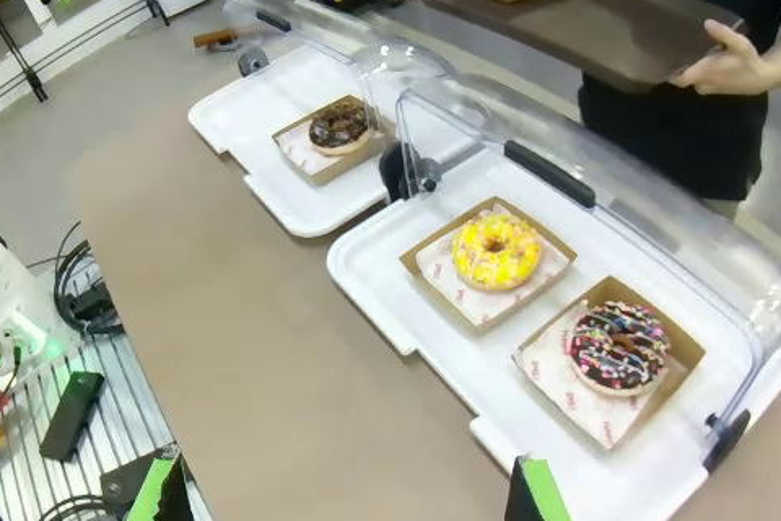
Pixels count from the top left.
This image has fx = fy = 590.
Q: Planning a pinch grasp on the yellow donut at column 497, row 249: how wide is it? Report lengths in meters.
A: roughly 0.093 m
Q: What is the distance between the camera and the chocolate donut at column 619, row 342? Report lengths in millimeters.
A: Depth: 485 mm.
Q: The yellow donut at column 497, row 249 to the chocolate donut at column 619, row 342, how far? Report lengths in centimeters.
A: About 17.2 cm.
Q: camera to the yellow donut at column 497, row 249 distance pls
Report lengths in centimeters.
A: It's about 60.4 cm away.
